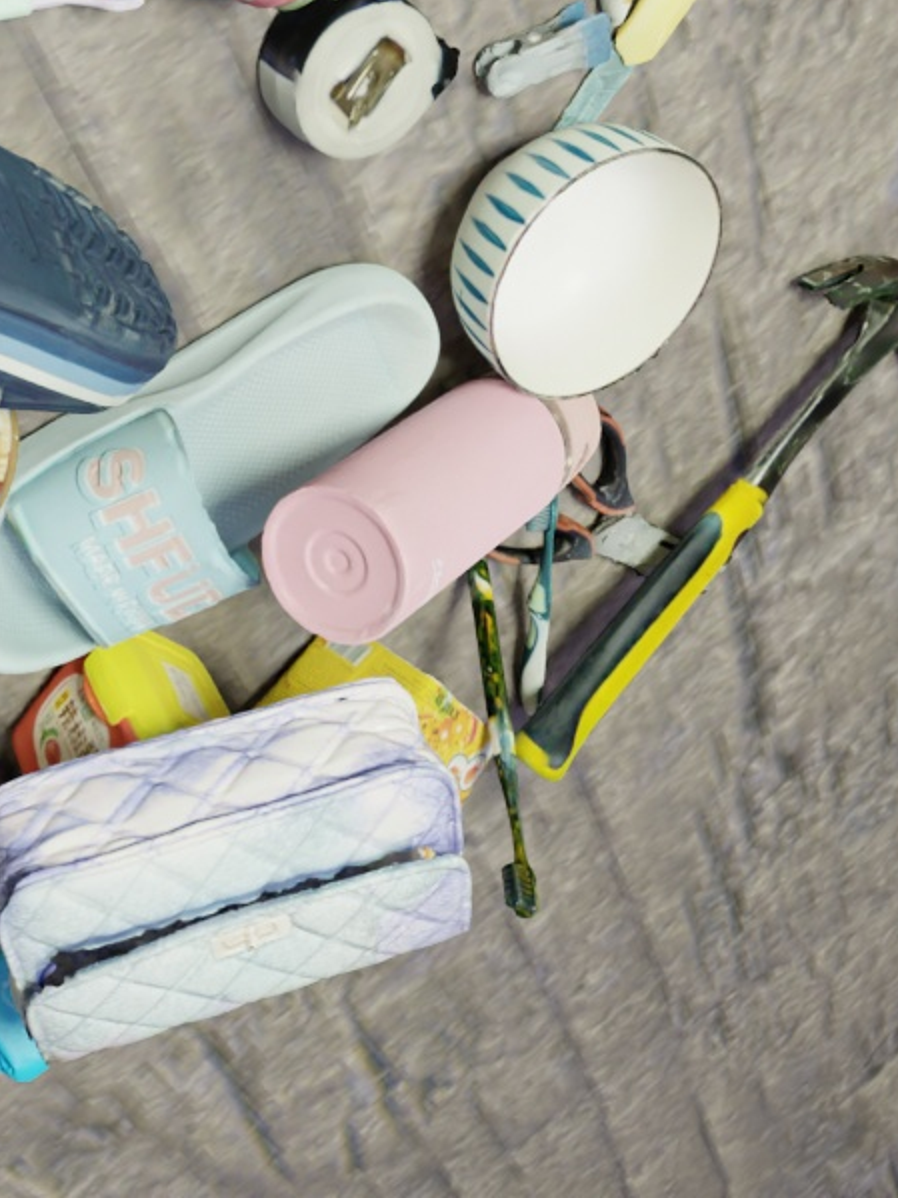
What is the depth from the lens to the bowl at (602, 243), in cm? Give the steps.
Opposite edges: (584, 123), (584, 396)
True span across the view ≈ 11.5 cm
Apparent span = 396 - 123 = 273 px
Focal length ≈ 1840 px
Distance from the camera = focal length * true span / apparent span = 1840 * 11.5 / 273 = 77.5 cm
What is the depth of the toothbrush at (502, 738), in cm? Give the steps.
Opposite edges: (482, 560), (523, 917)
True span across the view ≈ 16.8 cm
Apparent span = sqrt((523 - 482)^2 + (917 - 560)^2) = 359 px
Distance from the camera = focal length * true span / apparent span = 1840 * 16.8 / 359 = 86.1 cm
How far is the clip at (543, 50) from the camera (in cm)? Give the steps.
Opposite edges: (479, 87), (613, 22)
True span across the view ≈ 6.0 cm
Apparent span = sqrt((613 - 479)^2 + (87 - 22)^2) = 149 px
Distance from the camera = focal length * true span / apparent span = 1840 * 6.0 / 149 = 74.1 cm
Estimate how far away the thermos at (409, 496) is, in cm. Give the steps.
Opposite edges: (296, 620), (592, 397)
True span across the view ≈ 15.6 cm
Apparent span = sqrt((592 - 296)^2 + (620 - 397)^2) = 371 px
Distance from the camera = focal length * true span / apparent span = 1840 * 15.6 / 371 = 77.4 cm
